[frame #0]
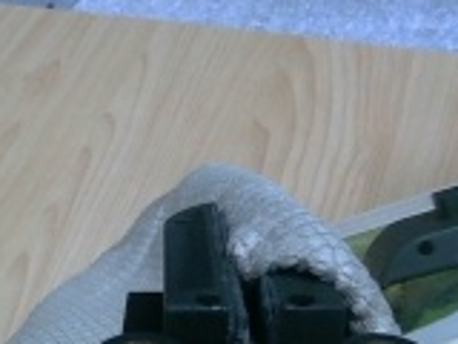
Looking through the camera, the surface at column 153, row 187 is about 36.4 cm away.
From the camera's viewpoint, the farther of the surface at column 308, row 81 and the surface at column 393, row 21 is the surface at column 393, row 21.
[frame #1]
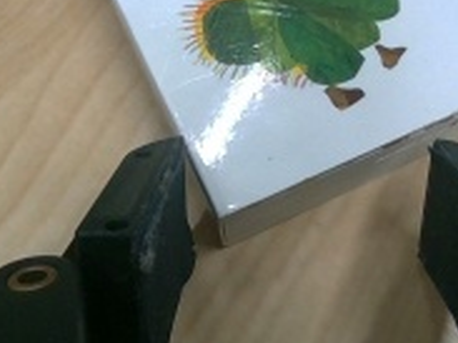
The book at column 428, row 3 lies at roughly 10.4 cm from the camera.
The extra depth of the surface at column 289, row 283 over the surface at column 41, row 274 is 3.6 cm.
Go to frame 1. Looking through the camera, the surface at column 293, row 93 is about 9.5 cm away.
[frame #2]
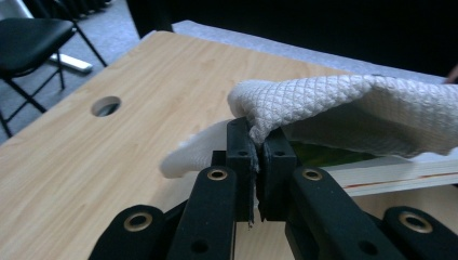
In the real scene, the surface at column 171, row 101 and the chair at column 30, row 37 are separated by 90.2 cm, point to point.
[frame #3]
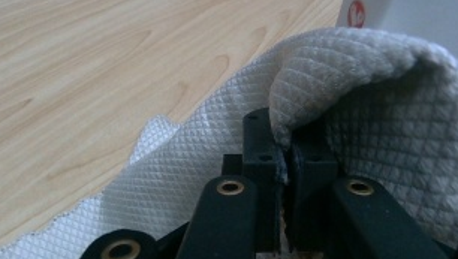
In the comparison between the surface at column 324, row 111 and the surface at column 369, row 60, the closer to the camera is the surface at column 369, row 60.
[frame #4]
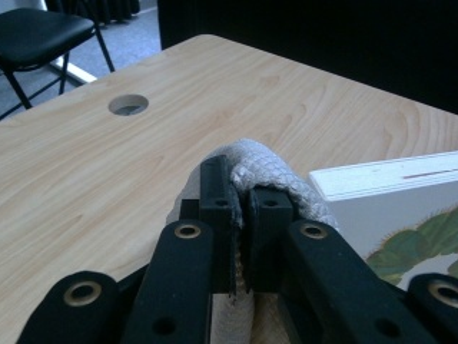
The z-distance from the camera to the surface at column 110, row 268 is 22.1 cm.
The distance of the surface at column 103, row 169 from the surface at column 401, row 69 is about 108.5 cm.
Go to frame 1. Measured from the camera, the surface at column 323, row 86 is 9.6 cm away.
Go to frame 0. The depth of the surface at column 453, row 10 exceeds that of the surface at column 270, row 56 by 86.8 cm.
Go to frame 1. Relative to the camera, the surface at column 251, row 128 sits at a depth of 9.3 cm.
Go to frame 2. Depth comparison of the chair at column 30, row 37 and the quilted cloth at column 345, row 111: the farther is the chair.
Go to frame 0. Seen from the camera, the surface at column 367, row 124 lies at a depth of 38.8 cm.
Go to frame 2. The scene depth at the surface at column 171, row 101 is 39.0 cm.
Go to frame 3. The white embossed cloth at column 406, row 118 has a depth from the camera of 6.8 cm.
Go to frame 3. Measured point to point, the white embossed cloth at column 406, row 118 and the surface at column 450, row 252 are 2.7 cm apart.
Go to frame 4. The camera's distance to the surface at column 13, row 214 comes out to 24.8 cm.
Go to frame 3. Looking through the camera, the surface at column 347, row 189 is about 7.0 cm away.
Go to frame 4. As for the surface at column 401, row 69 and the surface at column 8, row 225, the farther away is the surface at column 401, row 69.
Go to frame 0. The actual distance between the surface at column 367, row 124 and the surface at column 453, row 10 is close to 102.4 cm.
